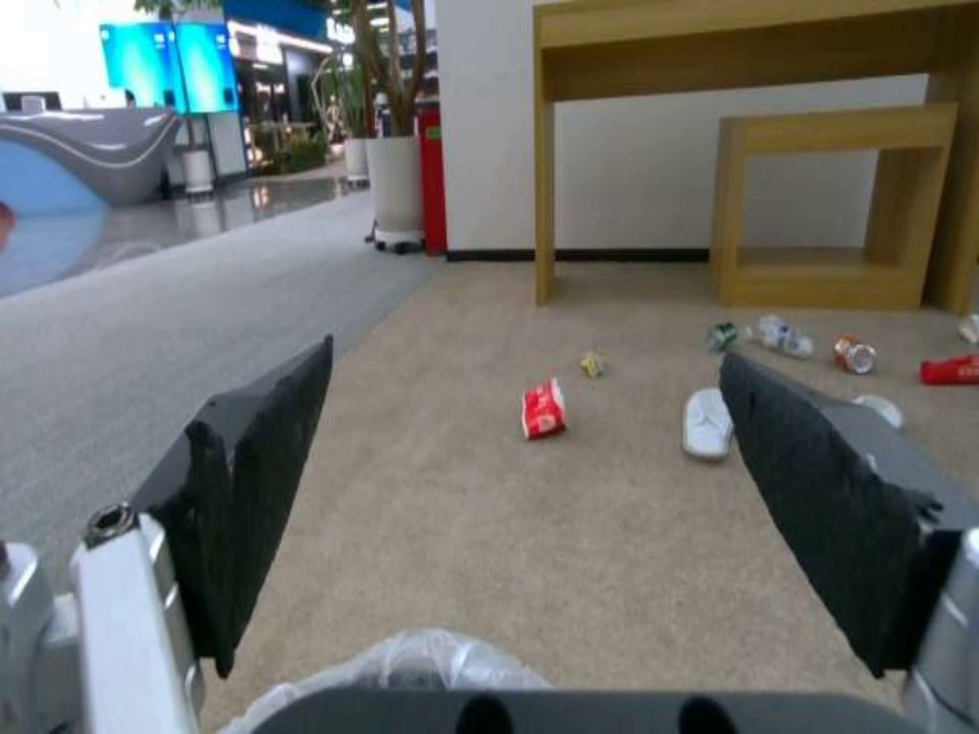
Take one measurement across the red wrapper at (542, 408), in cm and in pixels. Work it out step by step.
True size: about 9.4 cm
Opposite edges: (521, 414), (563, 404)
Size in pixels = sqrt((563 - 521)^2 + (414 - 404)^2) = 43 px
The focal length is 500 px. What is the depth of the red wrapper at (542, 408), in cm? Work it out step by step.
Distance from the camera = focal length * true size / size in pixels = 500 * 9.4 / 43 = 109.3 cm
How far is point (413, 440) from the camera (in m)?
1.10
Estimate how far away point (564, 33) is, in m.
1.59
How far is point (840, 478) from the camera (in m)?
0.09
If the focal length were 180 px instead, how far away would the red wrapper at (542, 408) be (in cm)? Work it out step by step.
Distance from the camera = focal length * true size / size in pixels = 180 * 9.4 / 43 = 39.3 cm
